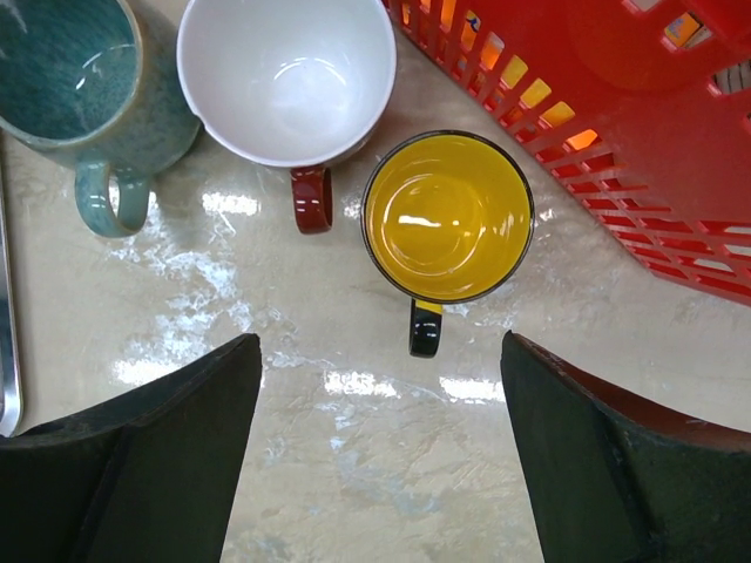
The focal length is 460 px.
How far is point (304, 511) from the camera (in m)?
0.34
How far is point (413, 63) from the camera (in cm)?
31.2
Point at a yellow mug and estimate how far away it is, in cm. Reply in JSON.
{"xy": [447, 199], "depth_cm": 30.6}
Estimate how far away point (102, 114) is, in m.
0.30
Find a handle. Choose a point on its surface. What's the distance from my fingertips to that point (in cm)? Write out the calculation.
Where the fingertips would meet: at (380, 344), depth: about 14.9 cm
Handle: at (311, 182), depth: about 24.5 cm
Ahead = object depth - fingertip depth = 24.5 - 14.9 = 9.6 cm
Right of the fingertips: about -3.8 cm
Down from the fingertips: about -7.4 cm
Straight-line distance = sqrt(ahead^2 + right^2 + down^2) = sqrt(9.6^2 + (-3.8)^2 + (-7.4)^2) = 12.7 cm
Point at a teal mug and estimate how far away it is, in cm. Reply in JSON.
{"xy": [92, 99], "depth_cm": 30.1}
